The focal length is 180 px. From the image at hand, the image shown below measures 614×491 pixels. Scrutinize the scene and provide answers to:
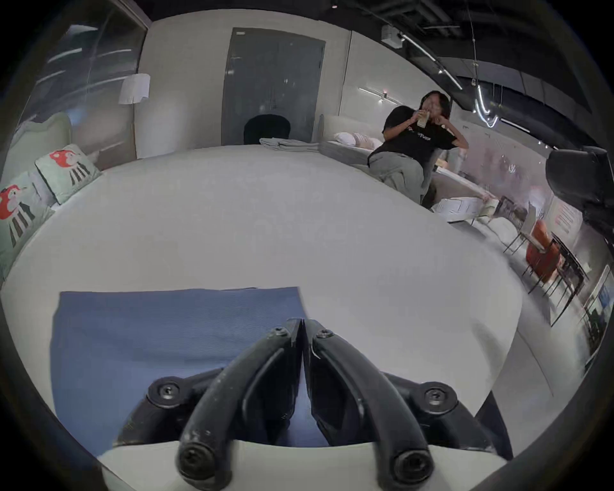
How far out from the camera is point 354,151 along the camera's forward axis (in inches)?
79.13

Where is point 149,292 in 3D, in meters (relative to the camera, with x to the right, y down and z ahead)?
(-0.164, 0.049, 0.139)

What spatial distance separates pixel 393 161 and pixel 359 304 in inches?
38.43

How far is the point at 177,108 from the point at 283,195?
8.956ft

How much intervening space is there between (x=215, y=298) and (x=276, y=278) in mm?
66

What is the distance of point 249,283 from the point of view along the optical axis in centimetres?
17.7

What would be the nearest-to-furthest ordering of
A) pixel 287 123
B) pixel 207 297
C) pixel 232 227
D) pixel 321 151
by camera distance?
1. pixel 207 297
2. pixel 232 227
3. pixel 287 123
4. pixel 321 151

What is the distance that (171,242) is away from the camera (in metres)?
0.206

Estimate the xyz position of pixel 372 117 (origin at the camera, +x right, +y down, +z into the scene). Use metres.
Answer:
(1.205, -2.402, 2.705)

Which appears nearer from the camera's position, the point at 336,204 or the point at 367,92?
the point at 336,204

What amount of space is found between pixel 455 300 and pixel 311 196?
1.092 feet

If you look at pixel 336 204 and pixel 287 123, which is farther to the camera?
pixel 287 123

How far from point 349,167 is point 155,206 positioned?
0.727 meters

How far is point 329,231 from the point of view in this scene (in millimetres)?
278

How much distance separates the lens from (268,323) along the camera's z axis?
0.143m

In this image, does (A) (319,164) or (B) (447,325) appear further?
(A) (319,164)

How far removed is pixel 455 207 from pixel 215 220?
1990mm

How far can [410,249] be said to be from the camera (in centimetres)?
27.3

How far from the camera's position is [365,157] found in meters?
1.841

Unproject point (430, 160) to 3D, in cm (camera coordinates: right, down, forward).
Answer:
(83.9, -58.1, 96.7)

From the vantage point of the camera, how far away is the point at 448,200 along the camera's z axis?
1.274 meters

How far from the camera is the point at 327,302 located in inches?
6.78

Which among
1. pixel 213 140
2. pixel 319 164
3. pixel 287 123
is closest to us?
pixel 319 164
